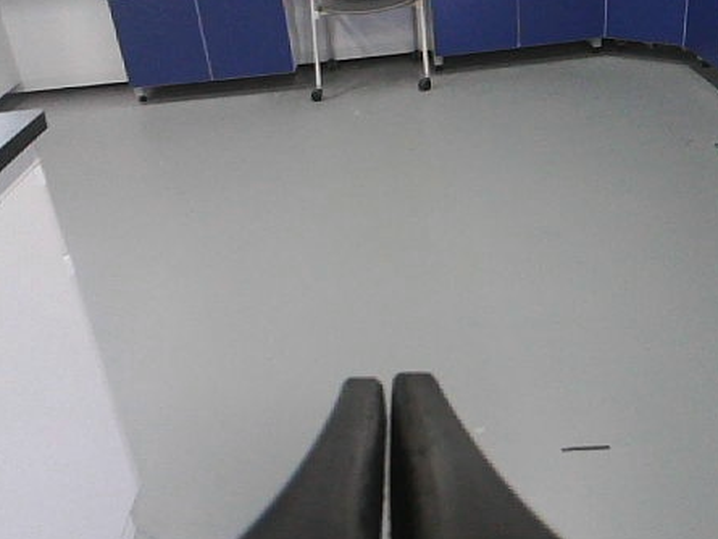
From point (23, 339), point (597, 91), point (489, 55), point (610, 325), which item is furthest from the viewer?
point (489, 55)

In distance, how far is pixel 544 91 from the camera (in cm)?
330.4

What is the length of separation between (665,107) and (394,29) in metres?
1.502

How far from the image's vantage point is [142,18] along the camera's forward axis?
11.772 feet

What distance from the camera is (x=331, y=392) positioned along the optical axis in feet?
5.705

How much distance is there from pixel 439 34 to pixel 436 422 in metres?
3.714

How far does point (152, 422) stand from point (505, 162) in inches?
59.83

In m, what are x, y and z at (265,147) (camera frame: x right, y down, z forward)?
(-0.366, -0.479, 3.105)

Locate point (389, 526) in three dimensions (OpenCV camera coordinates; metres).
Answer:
(0.004, 0.035, 0.112)

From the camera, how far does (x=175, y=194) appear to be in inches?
110.52

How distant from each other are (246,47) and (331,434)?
374.9 centimetres

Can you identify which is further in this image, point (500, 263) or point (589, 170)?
point (589, 170)

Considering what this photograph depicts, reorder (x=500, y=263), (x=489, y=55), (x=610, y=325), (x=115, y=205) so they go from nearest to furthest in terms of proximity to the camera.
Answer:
(x=610, y=325) → (x=500, y=263) → (x=115, y=205) → (x=489, y=55)

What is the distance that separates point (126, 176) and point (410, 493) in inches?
120.80

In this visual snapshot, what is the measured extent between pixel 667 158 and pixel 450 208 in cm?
76.3

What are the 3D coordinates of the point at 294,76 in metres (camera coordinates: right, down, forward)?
(-0.324, -0.969, 3.955)

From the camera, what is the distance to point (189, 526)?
4.794 ft

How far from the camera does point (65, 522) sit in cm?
115.1

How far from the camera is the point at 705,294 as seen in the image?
188.2cm

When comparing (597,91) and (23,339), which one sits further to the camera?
(597,91)

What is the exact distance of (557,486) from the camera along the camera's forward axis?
1430mm

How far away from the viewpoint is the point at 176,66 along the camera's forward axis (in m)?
3.710

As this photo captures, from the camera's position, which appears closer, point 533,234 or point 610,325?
point 610,325
